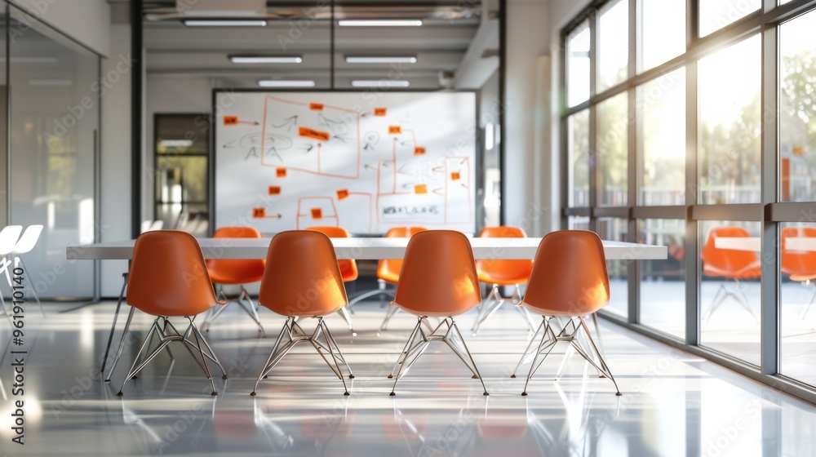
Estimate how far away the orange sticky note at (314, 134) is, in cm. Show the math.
Endpoints: (298, 131), (329, 137)
Physical size ≈ 33.7 cm
Apparent size = sqrt((329 - 298)^2 + (137 - 131)^2) = 32 px
Focal length ≈ 660 px
Depth = focal length * physical size / apparent size = 660 * 33.7 / 32 = 695.1 cm
